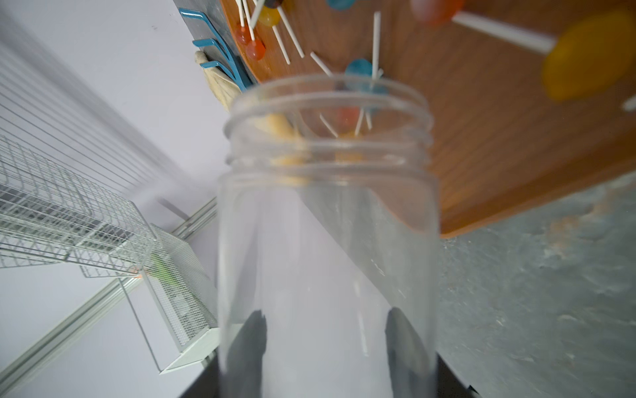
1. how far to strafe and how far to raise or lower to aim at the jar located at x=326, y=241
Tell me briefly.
Go 0.1 cm right and 5.7 cm up.
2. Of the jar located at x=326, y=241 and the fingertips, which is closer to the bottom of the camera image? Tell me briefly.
The fingertips are nearer the bottom of the camera image than the jar located at x=326, y=241.
